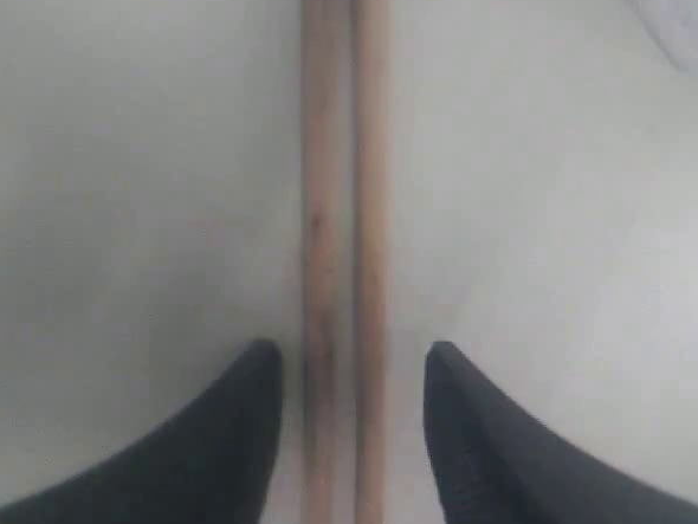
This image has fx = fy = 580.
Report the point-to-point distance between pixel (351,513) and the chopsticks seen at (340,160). 8.8 centimeters.
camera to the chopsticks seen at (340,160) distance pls 12.4 centimeters.
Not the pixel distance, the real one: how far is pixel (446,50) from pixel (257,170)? 4.9 centimeters.
